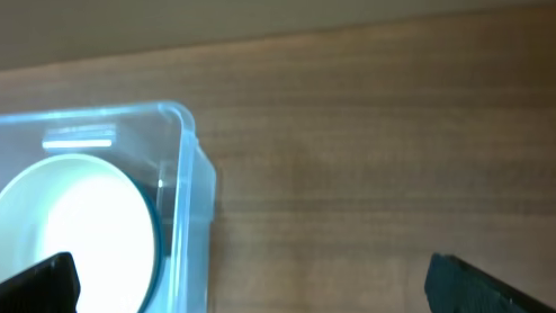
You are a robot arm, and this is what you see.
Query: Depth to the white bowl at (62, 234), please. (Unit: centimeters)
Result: ~39.7cm
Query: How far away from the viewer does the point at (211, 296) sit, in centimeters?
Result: ~40.1cm
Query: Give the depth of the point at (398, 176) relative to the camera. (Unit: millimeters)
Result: ~411mm
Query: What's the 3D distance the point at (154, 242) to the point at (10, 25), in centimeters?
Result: ~34.6cm
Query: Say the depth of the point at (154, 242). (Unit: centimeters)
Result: ~34.7cm
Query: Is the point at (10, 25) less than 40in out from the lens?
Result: yep
